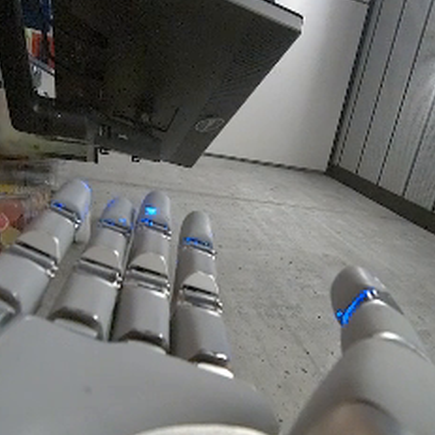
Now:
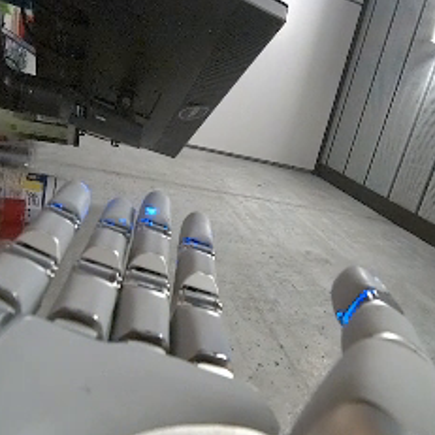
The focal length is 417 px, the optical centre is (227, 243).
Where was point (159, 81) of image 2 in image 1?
[176, 96]
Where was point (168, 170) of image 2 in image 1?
[182, 179]
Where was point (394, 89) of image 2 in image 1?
[405, 86]
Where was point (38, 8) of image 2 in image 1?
[58, 31]
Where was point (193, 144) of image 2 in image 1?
[207, 152]
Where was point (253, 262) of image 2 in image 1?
[272, 268]
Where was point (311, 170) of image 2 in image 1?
[323, 171]
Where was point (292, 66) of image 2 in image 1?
[301, 70]
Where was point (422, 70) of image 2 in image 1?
[433, 66]
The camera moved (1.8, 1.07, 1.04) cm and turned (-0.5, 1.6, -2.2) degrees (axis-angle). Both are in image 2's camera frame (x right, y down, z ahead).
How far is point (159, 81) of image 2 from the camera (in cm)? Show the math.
Match in image 1: (176, 96)
Lens distortion: small, but non-square pixels can throw off triangulation
Depth by eye ≈ 79.2 cm
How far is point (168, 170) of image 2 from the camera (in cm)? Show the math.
Match in image 1: (182, 179)
Lens distortion: small, but non-square pixels can throw off triangulation
Depth by eye ≈ 174.5 cm
